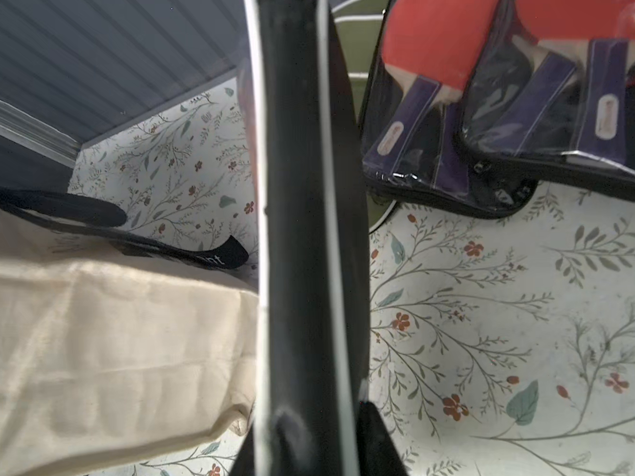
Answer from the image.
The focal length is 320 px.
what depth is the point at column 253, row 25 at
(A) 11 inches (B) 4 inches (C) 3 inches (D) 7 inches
(C)
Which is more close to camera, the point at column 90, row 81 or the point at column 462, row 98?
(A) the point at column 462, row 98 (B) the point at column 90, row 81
(A)
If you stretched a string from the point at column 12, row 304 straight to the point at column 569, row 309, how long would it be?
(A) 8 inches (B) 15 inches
(B)
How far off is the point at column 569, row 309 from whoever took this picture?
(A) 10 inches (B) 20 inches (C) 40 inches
(A)
